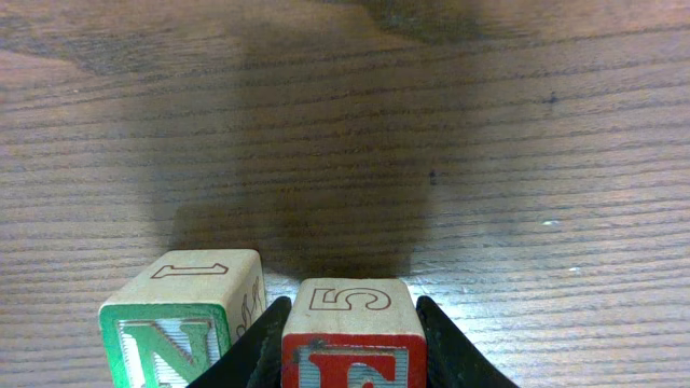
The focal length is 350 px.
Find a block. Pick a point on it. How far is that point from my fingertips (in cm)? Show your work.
Where the fingertips would meet: at (344, 318), depth ≈ 9.5 cm
Block: at (353, 332), depth ≈ 7.3 cm
Forward = object depth − fingertip depth = 7.3 − 9.5 = -2.2 cm
Right of the fingertips ≈ 0.2 cm
Down from the fingertips ≈ -0.5 cm
Straight-line distance = √(forward² + right² + down²) = √((-2.2)² + 0.2² + (-0.5)²) = 2.3 cm
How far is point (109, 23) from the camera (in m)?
0.09
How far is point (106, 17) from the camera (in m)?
0.09
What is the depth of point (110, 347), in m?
0.08
